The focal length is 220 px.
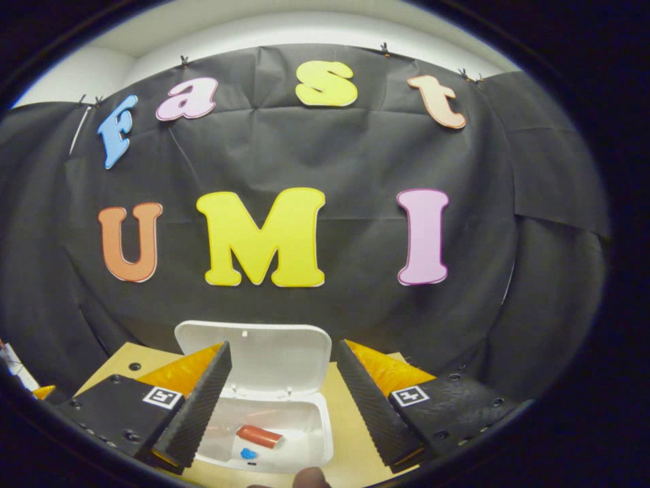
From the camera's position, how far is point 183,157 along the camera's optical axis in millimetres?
485

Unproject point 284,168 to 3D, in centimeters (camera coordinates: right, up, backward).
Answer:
(-10.0, 23.0, -53.9)

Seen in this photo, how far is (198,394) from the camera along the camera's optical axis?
6.2 cm

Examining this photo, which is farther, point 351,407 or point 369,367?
point 351,407

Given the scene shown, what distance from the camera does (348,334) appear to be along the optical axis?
61.2 cm

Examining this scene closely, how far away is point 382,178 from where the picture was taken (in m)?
0.562

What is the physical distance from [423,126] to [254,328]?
726 millimetres

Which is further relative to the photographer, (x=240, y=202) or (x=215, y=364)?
(x=240, y=202)

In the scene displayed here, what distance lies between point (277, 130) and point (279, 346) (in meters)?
0.589

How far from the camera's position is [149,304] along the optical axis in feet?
1.682

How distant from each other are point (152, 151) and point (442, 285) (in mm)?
1046

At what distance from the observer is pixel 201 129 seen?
0.482 meters

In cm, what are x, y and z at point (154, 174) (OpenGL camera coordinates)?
(-50.5, 25.5, -47.7)

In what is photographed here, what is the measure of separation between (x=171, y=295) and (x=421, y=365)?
0.973 metres

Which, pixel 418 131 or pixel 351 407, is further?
pixel 418 131

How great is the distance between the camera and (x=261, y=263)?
0.556 meters

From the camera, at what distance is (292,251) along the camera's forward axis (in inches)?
22.11

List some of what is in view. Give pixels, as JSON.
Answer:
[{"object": "pop can", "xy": [259, 436]}]
